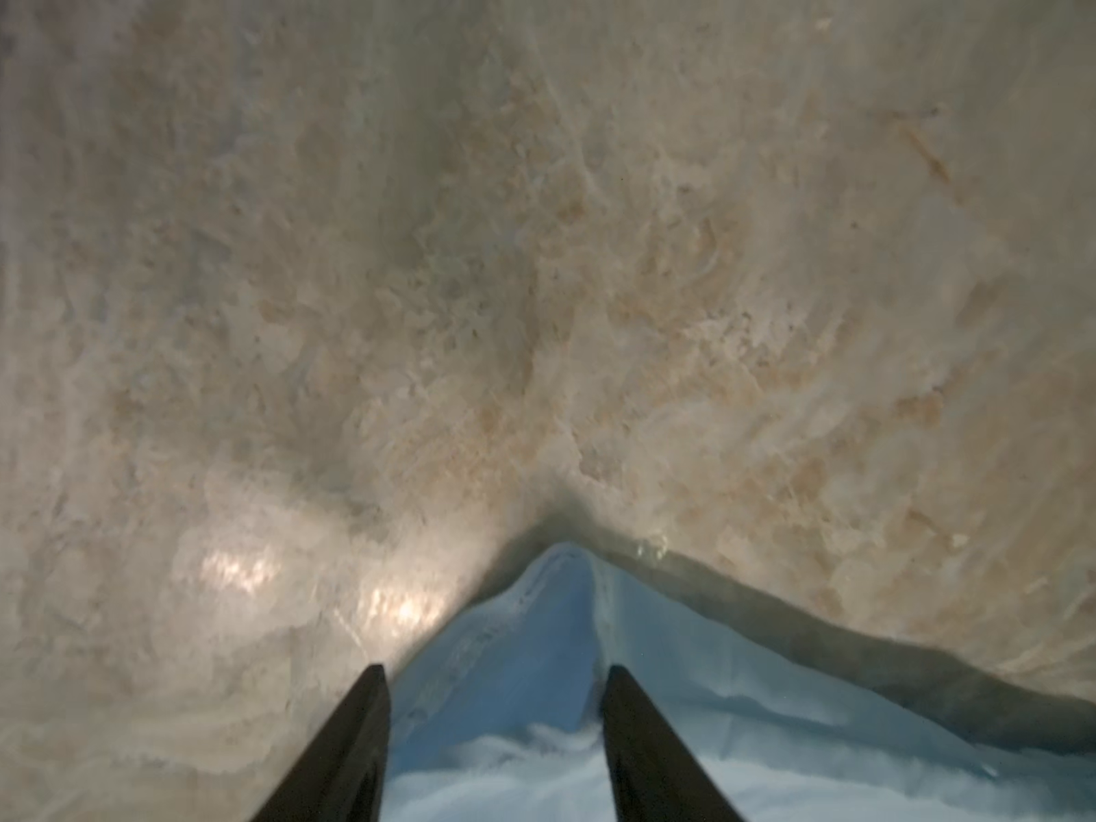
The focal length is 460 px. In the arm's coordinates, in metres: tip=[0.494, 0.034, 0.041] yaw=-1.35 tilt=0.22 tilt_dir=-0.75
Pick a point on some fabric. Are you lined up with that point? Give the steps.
Fabric: at (807, 749)
Spot straight below the gripper: (469, 588)
Offset right in the image: about 0.098 m
Offset up in the image: about -0.052 m
Image right, in the arm's axes = (cos(yaw), sin(yaw)) = (cos(-1.35), sin(-1.35)) = (0.219, -0.976)
Image up, in the arm's axes = (-sin(yaw), cos(yaw)) = (0.976, 0.219)
Move = offset right * image right + offset up * image up = 0.098 * (0.219, -0.976) + (-0.052) * (0.976, 0.219) = (-0.029, -0.107) m
Target = tip + move = (0.494, 0.034) + (-0.029, -0.107) = (0.465, -0.073) m
Length of the move = sqrt((-0.029)^2 + (-0.107)^2) = 0.111 m
Lined up (within 0.02 m)? 0.111 >= 0.02, so no
